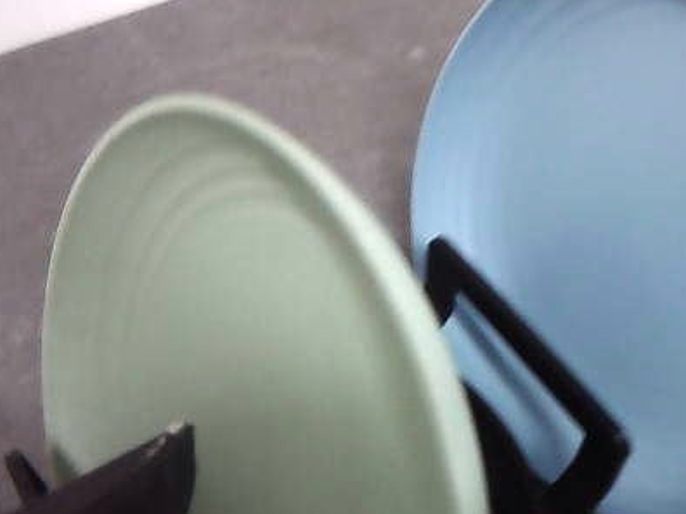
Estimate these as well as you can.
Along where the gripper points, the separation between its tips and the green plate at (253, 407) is 80mm.
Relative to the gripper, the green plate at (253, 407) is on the left.
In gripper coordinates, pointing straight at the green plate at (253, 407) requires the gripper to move down.
